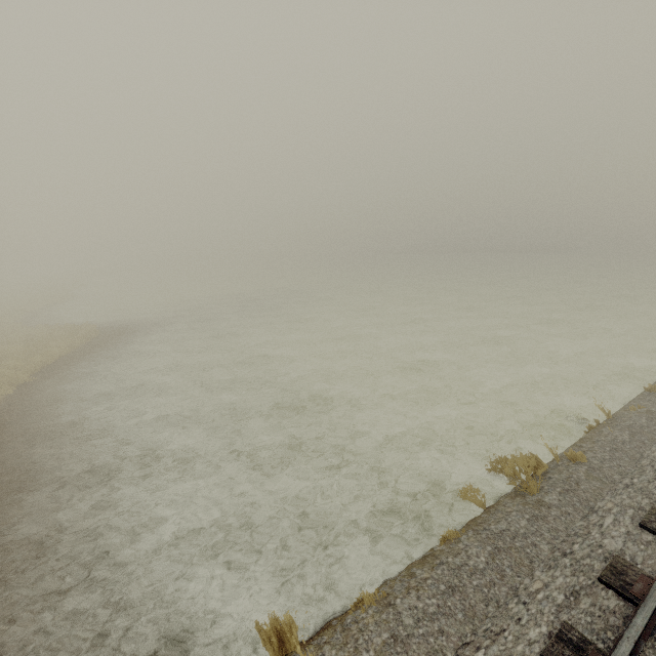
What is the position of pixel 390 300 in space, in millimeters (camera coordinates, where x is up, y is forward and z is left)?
(2270, 27406, -5181)

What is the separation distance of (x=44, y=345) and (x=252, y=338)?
1063 cm

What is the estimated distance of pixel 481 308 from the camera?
79.4 feet

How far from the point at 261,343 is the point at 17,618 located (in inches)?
523

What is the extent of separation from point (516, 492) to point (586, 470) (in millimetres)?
1481

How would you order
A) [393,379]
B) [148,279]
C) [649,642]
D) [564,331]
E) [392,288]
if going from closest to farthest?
[649,642] → [393,379] → [564,331] → [392,288] → [148,279]

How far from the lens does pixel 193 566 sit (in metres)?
5.62

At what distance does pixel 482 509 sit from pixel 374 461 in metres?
2.54

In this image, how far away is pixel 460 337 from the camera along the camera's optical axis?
1783 cm

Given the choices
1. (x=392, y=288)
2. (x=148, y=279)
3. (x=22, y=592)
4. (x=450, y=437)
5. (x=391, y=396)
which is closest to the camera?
(x=22, y=592)

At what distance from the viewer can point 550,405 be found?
420 inches

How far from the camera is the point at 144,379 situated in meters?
13.5

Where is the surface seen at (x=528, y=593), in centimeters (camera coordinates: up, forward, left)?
(-335, 413, -252)

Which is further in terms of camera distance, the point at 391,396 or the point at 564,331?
the point at 564,331

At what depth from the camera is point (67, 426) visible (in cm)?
1006

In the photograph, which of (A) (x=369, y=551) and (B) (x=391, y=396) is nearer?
(A) (x=369, y=551)

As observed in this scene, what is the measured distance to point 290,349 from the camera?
1672cm

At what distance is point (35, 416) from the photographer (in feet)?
35.3

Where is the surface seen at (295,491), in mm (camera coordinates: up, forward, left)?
(-3627, 7277, 716)

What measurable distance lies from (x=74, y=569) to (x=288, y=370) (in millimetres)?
9112

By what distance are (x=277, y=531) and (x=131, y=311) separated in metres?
27.6

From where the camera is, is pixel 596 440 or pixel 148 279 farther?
pixel 148 279
